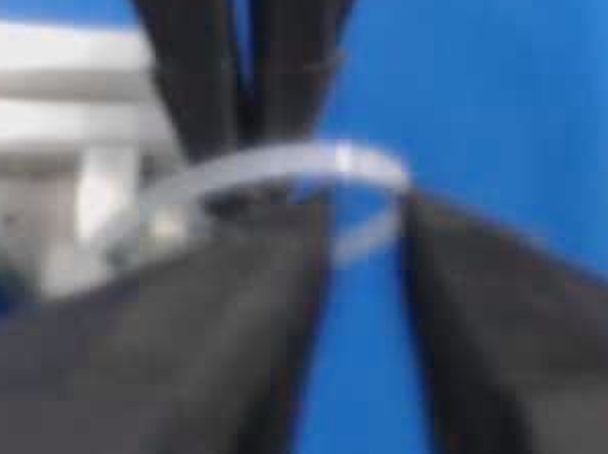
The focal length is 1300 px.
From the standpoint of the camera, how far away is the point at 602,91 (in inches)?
11.82

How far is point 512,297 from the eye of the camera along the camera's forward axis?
0.303 ft

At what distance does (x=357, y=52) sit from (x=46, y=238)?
0.092 meters

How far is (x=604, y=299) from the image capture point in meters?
0.092

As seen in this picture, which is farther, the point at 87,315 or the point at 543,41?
the point at 543,41

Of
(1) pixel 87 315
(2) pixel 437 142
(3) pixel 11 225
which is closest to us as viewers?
(1) pixel 87 315

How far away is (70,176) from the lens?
9.78 inches

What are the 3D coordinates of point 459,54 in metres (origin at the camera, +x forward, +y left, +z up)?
(0.300, -0.036, 0.040)

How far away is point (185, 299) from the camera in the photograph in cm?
9.3

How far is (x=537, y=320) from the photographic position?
0.087 meters

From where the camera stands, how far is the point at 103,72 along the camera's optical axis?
0.830ft

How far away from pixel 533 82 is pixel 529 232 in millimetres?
40

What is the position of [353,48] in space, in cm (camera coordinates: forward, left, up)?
(29.7, -1.1, 4.1)

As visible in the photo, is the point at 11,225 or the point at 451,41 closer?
the point at 11,225

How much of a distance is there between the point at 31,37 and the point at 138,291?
0.171 m

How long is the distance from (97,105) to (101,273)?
40mm

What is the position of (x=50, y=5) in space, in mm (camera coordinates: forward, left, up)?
(294, 57, 50)

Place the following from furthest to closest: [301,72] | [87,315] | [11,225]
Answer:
[11,225] > [301,72] > [87,315]

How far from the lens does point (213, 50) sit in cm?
17.6

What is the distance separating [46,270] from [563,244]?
0.115 m

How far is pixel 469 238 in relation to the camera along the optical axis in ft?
0.369

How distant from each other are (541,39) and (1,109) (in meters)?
0.129

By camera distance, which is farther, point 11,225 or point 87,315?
point 11,225
